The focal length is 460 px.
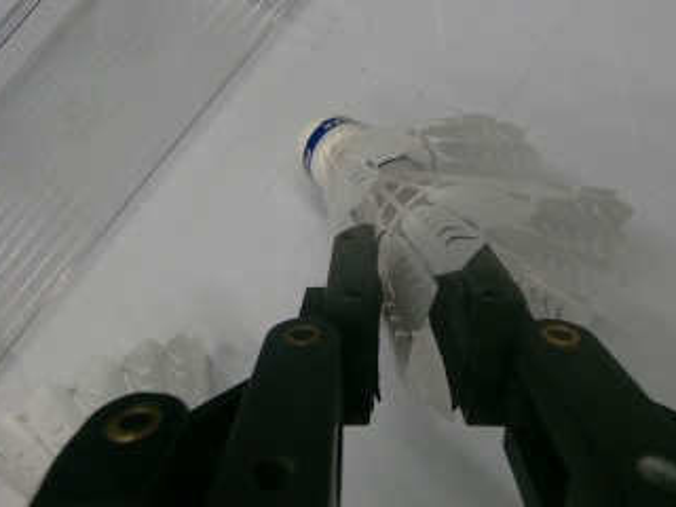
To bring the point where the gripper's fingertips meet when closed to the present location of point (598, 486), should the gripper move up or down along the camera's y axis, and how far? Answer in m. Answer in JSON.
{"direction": "down", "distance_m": 0.018}

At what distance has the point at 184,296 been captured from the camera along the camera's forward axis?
0.183 metres

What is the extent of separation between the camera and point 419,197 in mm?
106

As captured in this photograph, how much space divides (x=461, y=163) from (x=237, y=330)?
97 mm

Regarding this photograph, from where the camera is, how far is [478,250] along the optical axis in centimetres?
9.0

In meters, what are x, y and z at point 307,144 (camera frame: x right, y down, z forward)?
(-0.011, -0.039, 0.165)

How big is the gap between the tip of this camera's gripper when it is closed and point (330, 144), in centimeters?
5.8

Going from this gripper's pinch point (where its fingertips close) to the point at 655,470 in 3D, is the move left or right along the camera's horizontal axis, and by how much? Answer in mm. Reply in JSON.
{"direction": "right", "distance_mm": 17}

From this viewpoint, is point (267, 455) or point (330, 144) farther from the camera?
point (330, 144)

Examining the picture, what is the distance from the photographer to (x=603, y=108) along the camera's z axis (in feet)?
0.470

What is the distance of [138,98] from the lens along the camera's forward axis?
23.7 centimetres

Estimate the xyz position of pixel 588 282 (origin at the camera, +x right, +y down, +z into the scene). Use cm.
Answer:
(6.4, 0.7, 11.2)

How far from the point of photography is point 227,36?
8.93 inches

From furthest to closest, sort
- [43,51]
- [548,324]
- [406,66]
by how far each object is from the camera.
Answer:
[43,51] → [406,66] → [548,324]

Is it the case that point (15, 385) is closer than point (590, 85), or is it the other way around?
point (590, 85)

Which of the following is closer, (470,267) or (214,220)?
(470,267)

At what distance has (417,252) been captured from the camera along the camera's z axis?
9.5cm

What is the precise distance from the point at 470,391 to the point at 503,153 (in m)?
0.083

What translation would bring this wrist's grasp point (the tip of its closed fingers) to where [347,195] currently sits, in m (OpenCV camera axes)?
(-0.014, -0.022, 0.015)

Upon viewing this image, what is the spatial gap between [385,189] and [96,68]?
0.727 feet

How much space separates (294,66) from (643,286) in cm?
16.1

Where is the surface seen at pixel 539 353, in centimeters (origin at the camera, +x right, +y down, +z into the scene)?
(3.0, 1.5, 6.7)

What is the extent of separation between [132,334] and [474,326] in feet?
0.503

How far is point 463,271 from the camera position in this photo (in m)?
0.085

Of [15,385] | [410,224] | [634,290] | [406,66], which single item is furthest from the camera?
[15,385]

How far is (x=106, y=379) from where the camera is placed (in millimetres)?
99

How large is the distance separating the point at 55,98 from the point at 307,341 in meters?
0.264
